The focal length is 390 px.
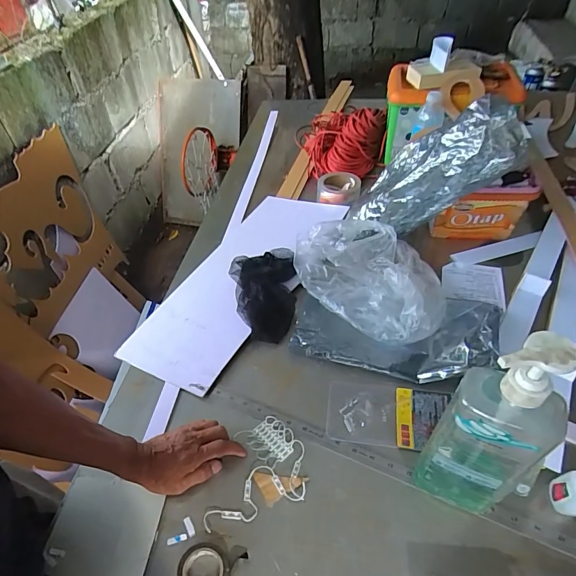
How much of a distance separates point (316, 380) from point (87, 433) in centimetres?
34.6

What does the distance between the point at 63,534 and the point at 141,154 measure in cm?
180.0

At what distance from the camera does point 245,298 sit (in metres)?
0.714

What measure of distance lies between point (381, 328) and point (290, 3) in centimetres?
160.4

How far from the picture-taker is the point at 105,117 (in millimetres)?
1620

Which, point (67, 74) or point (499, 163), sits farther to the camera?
point (67, 74)

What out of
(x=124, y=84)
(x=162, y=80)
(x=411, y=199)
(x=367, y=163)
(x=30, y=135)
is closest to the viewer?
(x=411, y=199)

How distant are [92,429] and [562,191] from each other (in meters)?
1.062

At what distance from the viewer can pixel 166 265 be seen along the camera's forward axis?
6.400 feet

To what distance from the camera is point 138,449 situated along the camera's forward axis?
0.507 m

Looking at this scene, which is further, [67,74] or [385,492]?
[67,74]

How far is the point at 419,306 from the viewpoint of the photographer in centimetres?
62.6

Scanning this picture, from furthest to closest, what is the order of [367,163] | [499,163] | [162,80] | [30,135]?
[162,80]
[30,135]
[367,163]
[499,163]

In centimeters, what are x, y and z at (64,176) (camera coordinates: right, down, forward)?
(-80.4, -39.8, 140.2)

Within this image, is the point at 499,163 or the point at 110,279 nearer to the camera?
the point at 499,163

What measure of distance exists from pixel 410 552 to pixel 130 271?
163.8 cm

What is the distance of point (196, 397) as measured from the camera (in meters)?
0.616

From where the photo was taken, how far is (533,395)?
0.345m

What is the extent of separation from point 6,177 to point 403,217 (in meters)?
1.142

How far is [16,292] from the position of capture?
1.169 metres

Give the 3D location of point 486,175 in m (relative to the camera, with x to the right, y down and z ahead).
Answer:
(0.320, -0.180, 0.690)

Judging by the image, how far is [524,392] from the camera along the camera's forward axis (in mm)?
348

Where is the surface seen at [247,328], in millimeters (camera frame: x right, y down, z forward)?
(-73, 73, 691)
